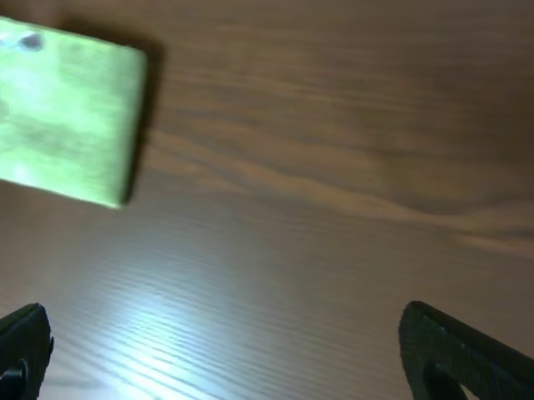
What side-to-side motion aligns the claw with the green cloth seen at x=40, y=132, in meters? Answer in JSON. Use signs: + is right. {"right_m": -0.139}
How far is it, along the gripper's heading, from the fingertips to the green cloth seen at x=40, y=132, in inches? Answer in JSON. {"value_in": 7.9}
